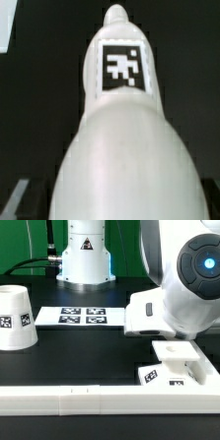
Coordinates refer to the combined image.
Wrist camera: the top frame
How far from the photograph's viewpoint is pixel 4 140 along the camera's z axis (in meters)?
0.104

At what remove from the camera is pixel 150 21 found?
15.6cm

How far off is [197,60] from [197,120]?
39mm

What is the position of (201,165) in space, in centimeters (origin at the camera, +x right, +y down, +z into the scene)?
(6.3, 2.2, 10.8)

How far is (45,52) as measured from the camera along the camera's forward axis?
5.19 inches

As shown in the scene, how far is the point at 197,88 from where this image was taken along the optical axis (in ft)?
0.431

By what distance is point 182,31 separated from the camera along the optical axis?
154 mm

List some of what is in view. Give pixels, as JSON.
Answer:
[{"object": "bulb", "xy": [123, 147]}]

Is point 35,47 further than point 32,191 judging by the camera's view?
Yes

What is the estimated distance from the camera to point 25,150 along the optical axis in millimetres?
102

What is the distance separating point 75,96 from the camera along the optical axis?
119mm

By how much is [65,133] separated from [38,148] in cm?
1.8

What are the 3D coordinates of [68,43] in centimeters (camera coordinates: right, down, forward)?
(-3.8, -3.2, 13.7)

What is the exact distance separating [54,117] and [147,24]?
0.333 ft

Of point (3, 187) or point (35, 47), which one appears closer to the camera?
point (3, 187)

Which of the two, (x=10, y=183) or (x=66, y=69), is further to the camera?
(x=66, y=69)

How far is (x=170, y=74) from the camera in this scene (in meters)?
0.134
